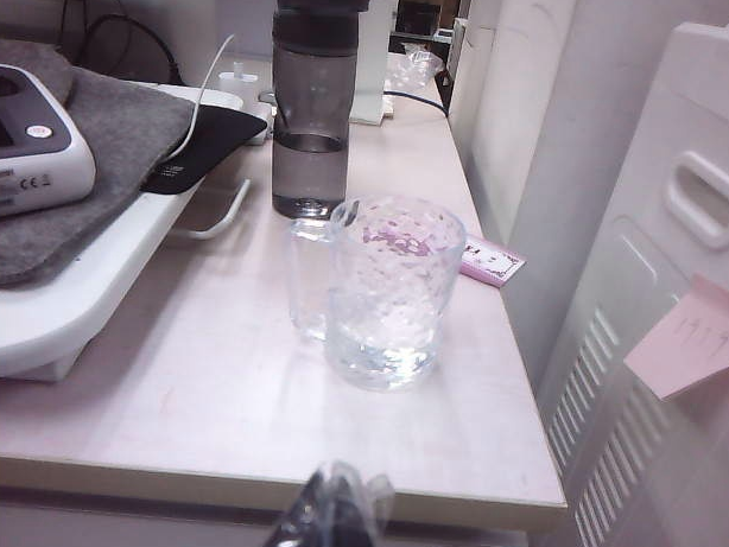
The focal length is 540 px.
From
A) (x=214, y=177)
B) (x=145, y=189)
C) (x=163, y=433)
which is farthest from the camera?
(x=214, y=177)

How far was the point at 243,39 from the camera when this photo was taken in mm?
712

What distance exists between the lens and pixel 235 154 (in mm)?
626

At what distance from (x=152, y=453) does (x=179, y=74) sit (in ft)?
1.840

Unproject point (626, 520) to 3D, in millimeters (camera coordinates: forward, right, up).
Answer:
(406, 198, -187)

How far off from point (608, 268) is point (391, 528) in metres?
0.301

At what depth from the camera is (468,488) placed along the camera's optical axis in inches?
10.84

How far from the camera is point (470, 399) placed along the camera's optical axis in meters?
0.329

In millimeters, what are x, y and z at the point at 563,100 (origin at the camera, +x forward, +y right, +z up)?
(466, 173, 151)

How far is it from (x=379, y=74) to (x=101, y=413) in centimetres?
59.7

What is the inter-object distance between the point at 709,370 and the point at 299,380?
0.237 m

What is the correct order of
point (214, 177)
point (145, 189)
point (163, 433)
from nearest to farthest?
point (163, 433), point (145, 189), point (214, 177)

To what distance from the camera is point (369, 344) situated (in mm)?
314

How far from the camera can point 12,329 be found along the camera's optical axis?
25.8 cm

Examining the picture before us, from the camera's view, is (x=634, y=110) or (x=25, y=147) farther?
(x=634, y=110)

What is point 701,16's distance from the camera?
41.7 centimetres

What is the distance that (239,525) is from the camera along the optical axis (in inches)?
10.92

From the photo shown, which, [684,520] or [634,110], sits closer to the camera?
[684,520]

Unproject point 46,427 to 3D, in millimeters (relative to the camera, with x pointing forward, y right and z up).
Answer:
(283, -163, -79)

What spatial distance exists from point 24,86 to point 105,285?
0.181 meters

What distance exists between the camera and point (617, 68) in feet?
1.462

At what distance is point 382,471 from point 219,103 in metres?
0.459

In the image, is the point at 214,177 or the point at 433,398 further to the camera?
the point at 214,177
